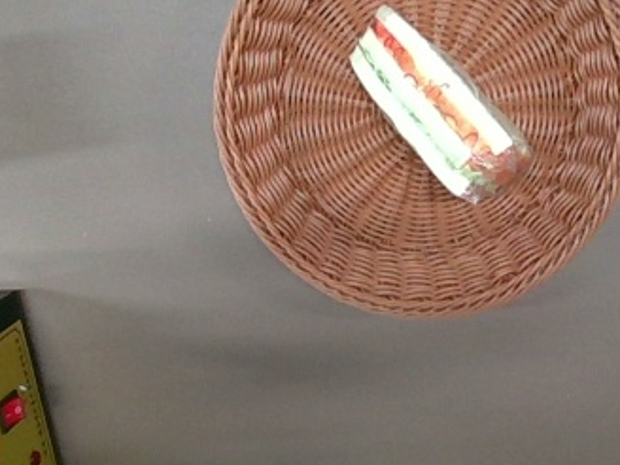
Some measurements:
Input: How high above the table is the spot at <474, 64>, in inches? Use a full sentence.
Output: Relative to the table, the height of the spot at <474, 64> is 0.7 inches.
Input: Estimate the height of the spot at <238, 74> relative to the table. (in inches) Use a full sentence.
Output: Relative to the table, the height of the spot at <238, 74> is 2.0 inches.
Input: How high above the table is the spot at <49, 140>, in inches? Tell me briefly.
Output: The spot at <49, 140> is 0.0 inches above the table.
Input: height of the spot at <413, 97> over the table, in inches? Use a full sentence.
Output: Measured up from the table, the spot at <413, 97> is at 3.5 inches.
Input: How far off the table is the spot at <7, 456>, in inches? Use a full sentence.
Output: Relative to the table, the height of the spot at <7, 456> is 3.3 inches.
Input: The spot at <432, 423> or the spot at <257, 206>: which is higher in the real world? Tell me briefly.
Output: The one that's higher is the spot at <257, 206>.
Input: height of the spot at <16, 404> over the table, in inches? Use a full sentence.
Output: Measured up from the table, the spot at <16, 404> is at 2.2 inches.
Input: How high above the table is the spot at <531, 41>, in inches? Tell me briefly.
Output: The spot at <531, 41> is 0.6 inches above the table.
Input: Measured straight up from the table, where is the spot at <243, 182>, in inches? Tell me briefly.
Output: The spot at <243, 182> is 2.2 inches above the table.
